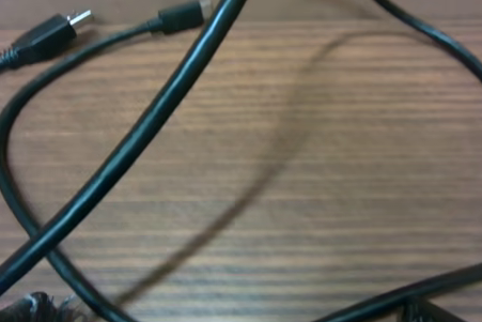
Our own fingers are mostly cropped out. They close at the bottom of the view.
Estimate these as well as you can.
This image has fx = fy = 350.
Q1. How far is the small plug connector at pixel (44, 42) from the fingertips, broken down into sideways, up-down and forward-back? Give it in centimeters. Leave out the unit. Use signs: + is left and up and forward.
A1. [9.0, 6.6, 10.4]

